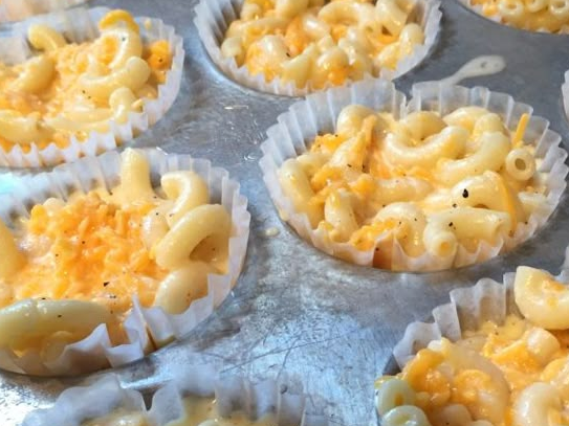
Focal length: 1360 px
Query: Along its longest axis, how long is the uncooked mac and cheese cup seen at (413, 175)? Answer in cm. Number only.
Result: 6.5
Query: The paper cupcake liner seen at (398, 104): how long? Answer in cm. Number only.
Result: 7.0
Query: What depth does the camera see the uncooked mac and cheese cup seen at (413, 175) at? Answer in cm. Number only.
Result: 30.0
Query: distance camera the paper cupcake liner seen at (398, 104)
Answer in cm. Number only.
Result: 31.9
